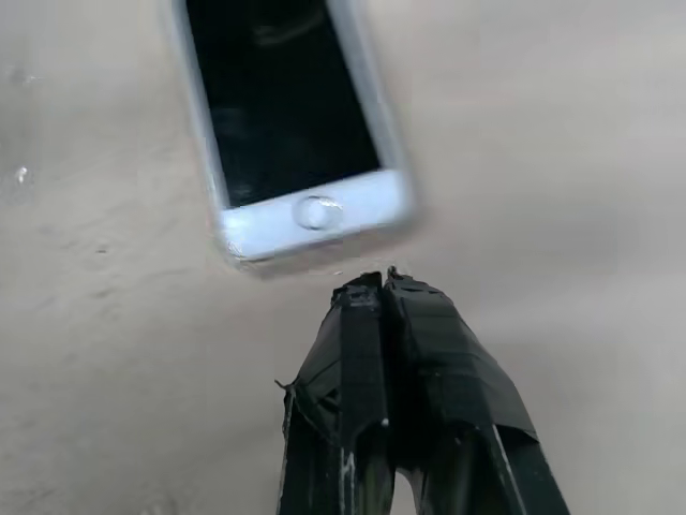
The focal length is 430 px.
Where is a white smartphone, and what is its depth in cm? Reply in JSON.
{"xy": [306, 163], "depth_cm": 12.7}
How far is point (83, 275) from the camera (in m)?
0.128
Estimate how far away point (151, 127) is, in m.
0.132
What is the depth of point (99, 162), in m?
0.132
